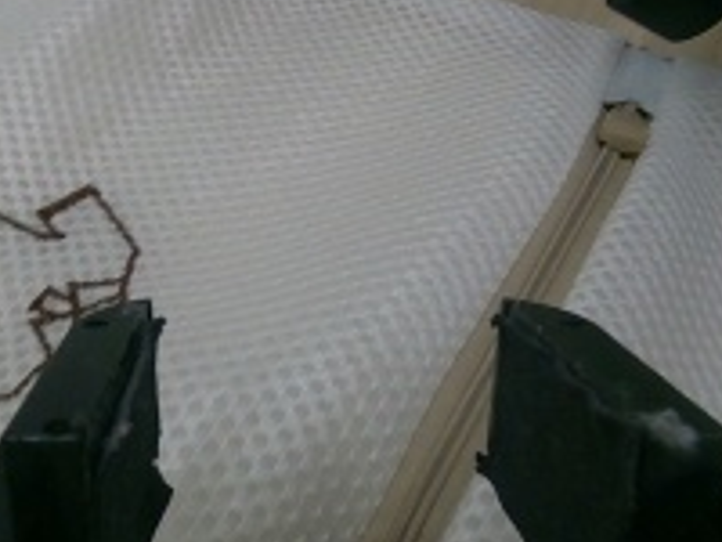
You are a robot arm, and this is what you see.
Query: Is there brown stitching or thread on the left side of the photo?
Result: Yes, there is
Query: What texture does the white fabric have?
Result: A mesh of small holes
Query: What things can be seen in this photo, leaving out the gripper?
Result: White mesh fabric, a beige zipper, and a brown stitched outline are in view.
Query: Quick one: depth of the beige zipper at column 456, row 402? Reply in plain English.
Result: By my estimate, the beige zipper at column 456, row 402 is 6.2 inches from the camera.
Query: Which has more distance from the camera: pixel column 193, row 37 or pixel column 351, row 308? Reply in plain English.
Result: As for pixel column 351, row 308 and pixel column 193, row 37, the farther away is pixel column 193, row 37.
